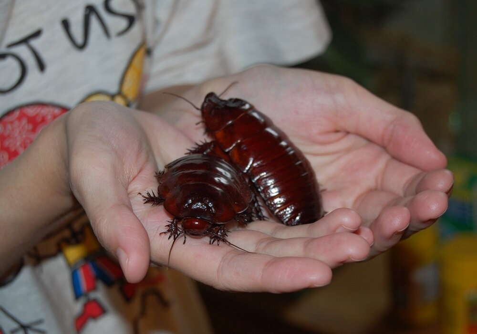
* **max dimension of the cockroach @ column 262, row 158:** 8 cm
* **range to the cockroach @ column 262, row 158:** 31 cm
